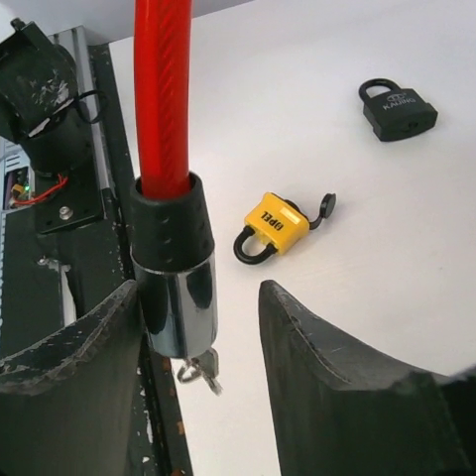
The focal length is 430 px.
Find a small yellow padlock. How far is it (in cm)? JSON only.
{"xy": [280, 225], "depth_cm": 36.3}
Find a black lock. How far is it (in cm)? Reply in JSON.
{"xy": [400, 114], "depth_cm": 41.1}
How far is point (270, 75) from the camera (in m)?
0.520
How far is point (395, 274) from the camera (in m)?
0.346
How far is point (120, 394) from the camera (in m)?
0.111
